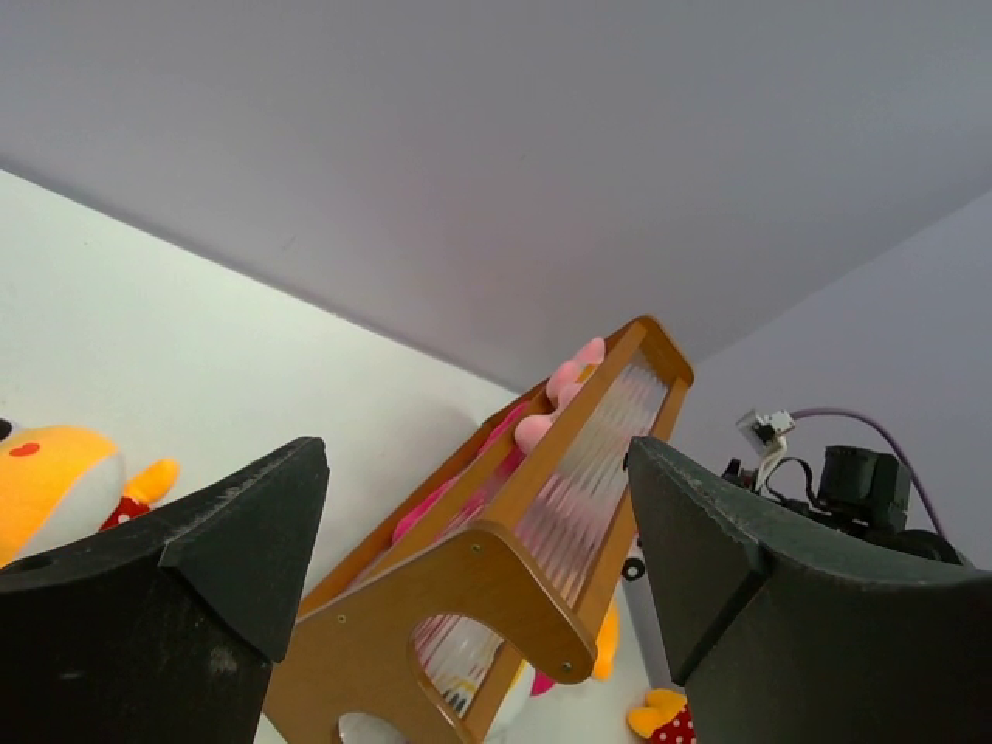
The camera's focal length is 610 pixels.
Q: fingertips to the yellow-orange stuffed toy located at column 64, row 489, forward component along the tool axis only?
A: That'd be 11.0cm.
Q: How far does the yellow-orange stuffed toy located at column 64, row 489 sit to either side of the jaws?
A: Something like 27.6cm left.
